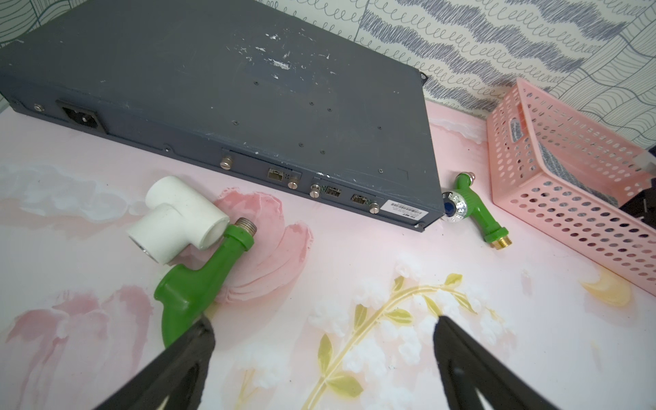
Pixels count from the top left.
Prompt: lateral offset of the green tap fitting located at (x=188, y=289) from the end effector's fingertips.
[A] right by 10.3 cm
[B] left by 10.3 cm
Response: B

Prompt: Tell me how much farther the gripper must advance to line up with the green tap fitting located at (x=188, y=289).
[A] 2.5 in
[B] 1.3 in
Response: A

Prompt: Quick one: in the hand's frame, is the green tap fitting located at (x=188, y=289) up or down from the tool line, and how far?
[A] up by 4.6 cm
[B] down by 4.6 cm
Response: B

